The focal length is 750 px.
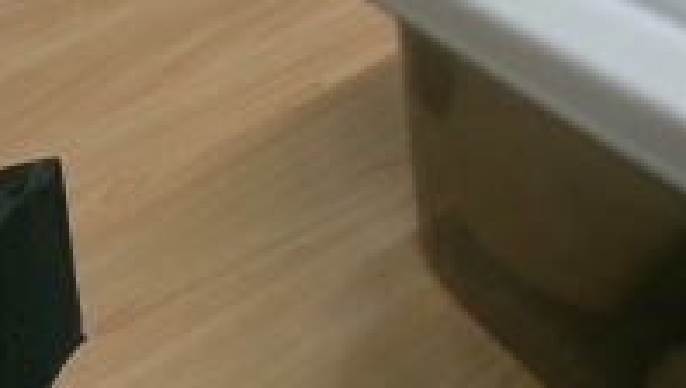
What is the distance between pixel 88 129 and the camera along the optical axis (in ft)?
1.120

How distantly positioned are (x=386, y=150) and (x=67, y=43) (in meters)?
0.181

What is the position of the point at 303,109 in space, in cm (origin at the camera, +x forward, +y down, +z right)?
(34.5, -3.9, -1.8)

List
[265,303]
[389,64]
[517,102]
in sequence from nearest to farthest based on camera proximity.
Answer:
[517,102] < [265,303] < [389,64]

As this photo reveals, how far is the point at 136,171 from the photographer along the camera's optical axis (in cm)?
32.2

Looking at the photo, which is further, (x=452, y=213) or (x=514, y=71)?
(x=452, y=213)

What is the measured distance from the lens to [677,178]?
149 millimetres

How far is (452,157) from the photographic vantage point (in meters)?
0.230

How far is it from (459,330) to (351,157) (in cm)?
9.4

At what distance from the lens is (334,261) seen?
0.284 meters

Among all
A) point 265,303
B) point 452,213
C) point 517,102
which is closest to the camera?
point 517,102

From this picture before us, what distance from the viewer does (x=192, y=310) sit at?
273 mm

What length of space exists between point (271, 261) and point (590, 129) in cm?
15.4

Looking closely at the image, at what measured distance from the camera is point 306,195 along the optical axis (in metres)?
0.308

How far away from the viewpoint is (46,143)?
33.5cm

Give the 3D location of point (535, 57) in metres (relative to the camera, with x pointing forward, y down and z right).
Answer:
(0.164, -0.030, 0.043)

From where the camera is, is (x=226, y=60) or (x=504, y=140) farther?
(x=226, y=60)

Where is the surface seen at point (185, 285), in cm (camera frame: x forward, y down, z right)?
(28.1, 3.4, -5.8)

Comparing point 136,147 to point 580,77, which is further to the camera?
point 136,147

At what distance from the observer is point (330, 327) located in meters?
0.265

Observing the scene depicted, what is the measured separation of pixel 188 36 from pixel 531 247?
23.4 cm

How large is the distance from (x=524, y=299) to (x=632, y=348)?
3.8 centimetres
